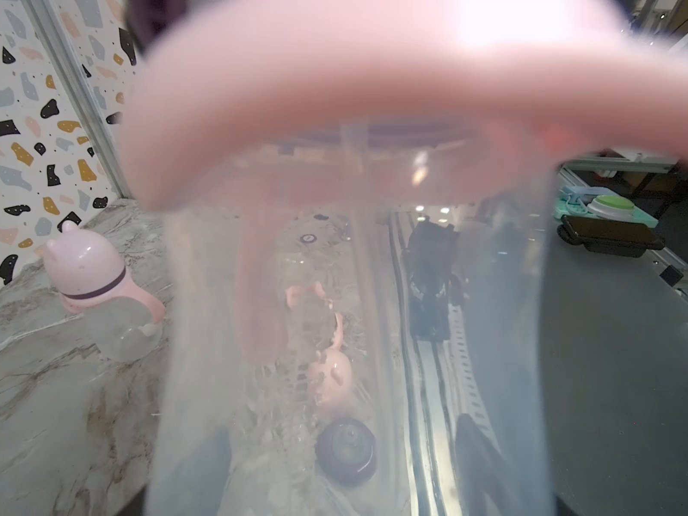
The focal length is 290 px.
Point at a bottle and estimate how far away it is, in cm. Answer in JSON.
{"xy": [87, 271], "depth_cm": 31.8}
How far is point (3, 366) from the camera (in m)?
0.405
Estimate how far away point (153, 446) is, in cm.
33.8
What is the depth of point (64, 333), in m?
0.449
